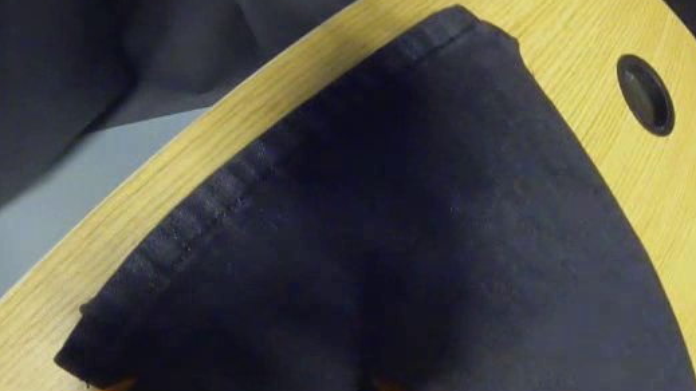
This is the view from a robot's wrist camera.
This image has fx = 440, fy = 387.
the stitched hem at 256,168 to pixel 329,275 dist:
4.4cm
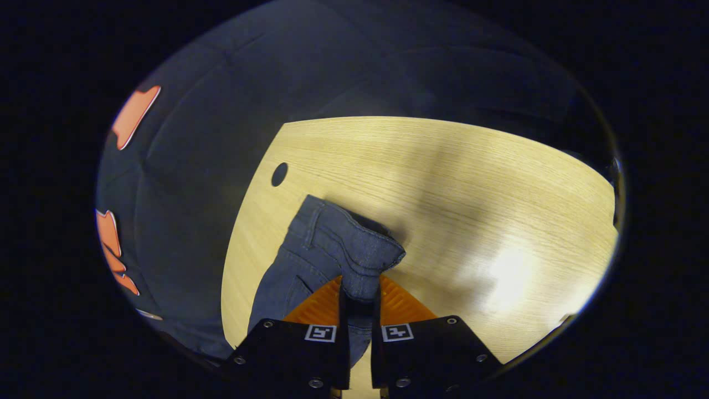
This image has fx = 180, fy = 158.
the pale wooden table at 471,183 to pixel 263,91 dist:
47.1cm
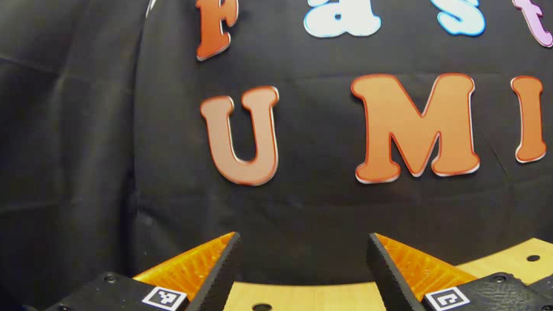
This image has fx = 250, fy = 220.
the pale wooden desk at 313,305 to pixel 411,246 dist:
34.4cm
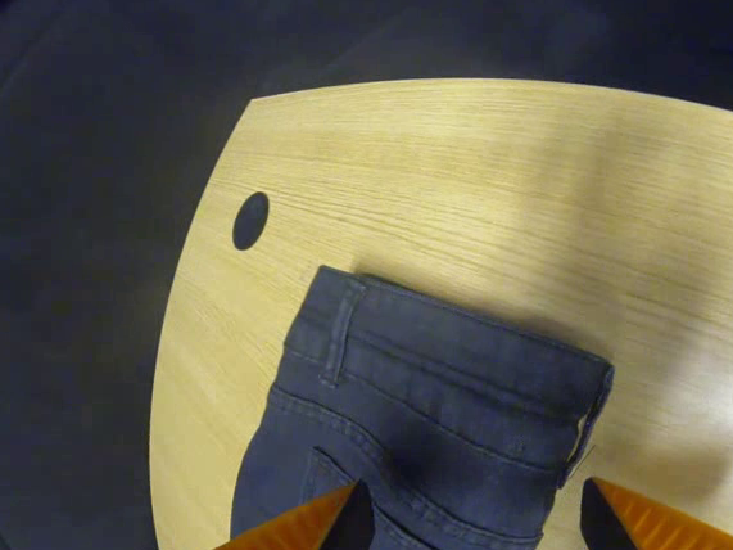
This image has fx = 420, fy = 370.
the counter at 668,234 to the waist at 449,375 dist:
11.8cm
